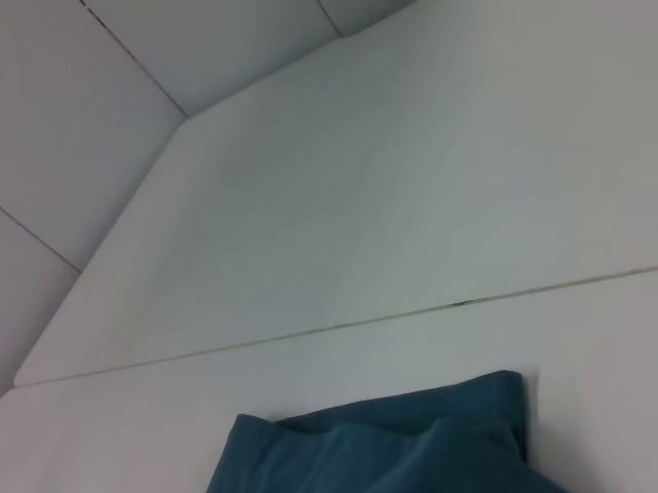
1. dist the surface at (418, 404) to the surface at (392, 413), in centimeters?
The Euclidean distance from the surface at (418, 404) to the surface at (392, 413) measures 2.0 centimeters.
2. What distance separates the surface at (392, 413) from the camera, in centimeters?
The camera is separated from the surface at (392, 413) by 40.9 centimeters.
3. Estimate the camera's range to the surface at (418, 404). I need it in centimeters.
The distance between the lens and the surface at (418, 404) is 40.1 centimeters.
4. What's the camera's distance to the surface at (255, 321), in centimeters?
The surface at (255, 321) sits 58.8 centimeters from the camera.
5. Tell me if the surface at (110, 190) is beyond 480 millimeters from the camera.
yes
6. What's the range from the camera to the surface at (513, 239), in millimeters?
From the lens, the surface at (513, 239) is about 454 millimeters away.
